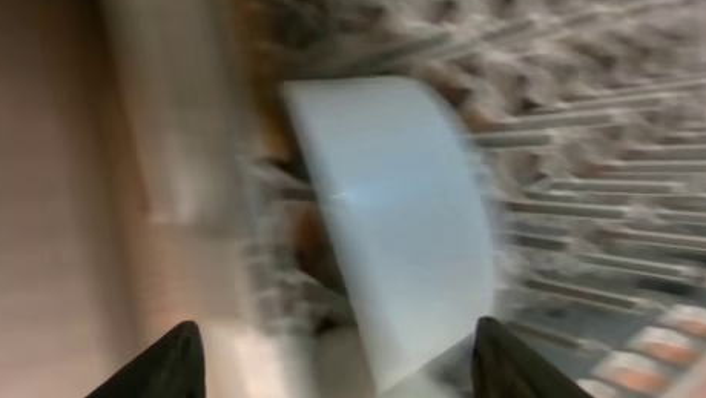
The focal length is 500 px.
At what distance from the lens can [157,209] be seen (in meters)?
0.226

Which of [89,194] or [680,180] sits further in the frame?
[680,180]

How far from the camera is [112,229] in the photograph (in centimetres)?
21.6

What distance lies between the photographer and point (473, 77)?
0.306 m

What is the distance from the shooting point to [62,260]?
0.677 feet

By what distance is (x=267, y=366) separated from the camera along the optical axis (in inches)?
7.70

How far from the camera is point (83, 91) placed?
0.207 metres

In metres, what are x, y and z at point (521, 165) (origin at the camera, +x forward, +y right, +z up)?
(0.330, 0.109, 0.022)

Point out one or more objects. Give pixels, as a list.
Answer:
- blurred pale-blue bowl [395, 215]

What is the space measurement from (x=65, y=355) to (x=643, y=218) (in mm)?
394

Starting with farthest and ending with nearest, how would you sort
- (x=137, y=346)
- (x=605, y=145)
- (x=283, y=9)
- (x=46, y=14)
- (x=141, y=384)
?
(x=605, y=145), (x=283, y=9), (x=137, y=346), (x=46, y=14), (x=141, y=384)

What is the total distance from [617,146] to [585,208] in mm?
59

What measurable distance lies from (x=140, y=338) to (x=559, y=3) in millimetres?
330

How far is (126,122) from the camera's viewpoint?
0.217m

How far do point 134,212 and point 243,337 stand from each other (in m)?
0.076

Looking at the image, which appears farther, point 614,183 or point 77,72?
point 614,183

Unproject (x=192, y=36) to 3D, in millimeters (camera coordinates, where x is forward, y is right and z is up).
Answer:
(172, -57, 58)

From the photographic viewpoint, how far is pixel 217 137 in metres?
0.179
